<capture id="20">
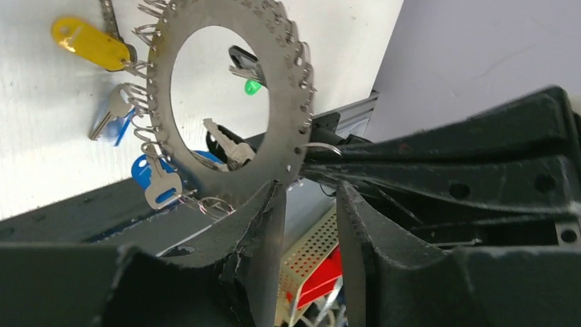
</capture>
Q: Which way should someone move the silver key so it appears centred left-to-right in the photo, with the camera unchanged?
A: right
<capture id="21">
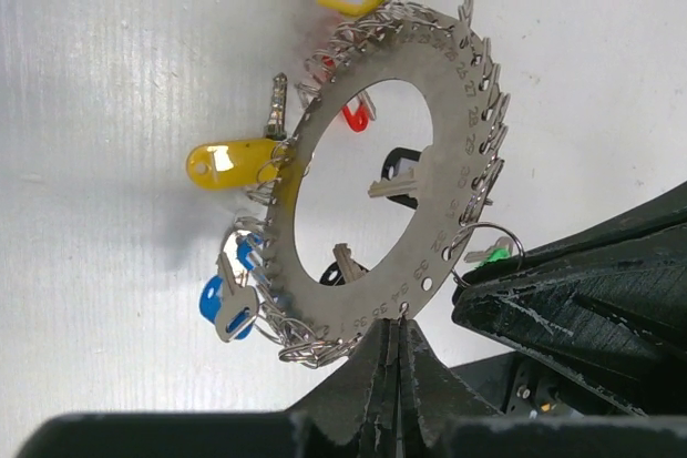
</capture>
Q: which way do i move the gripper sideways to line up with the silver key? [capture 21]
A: right
